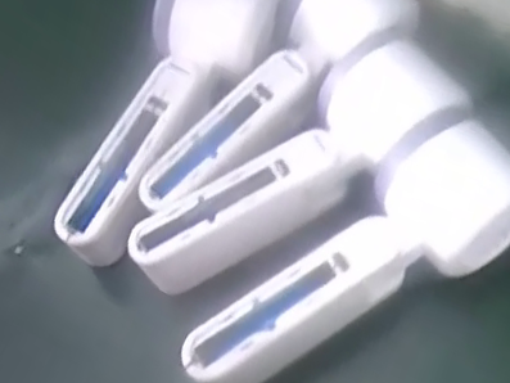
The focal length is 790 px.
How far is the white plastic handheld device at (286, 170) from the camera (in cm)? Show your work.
Edges: (147, 278), (435, 64)
Physical size ≈ 16.5 cm
Size in the image = √((435 - 147)² + (278 - 64)²) = 359 px
Depth = focal length × physical size / size in the image = 790 × 16.5 / 359 = 36.3 cm
